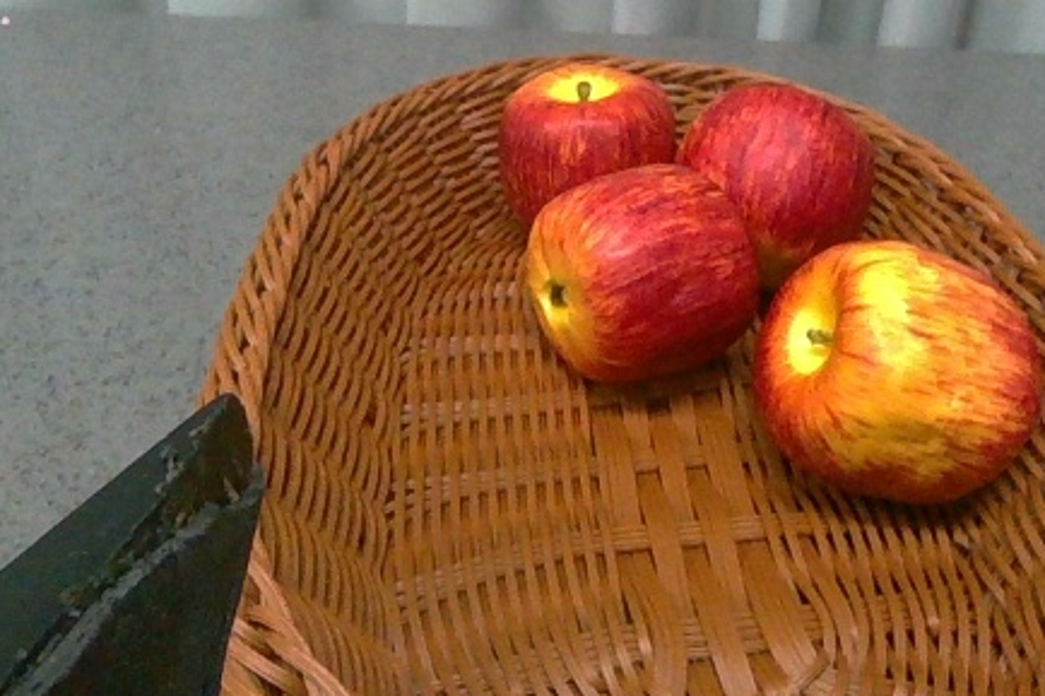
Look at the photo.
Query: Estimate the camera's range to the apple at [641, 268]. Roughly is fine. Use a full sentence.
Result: The camera sees the apple at [641, 268] at a depth of 276 mm.
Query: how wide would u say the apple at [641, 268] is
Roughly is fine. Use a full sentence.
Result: The apple at [641, 268] measures 71 mm across.
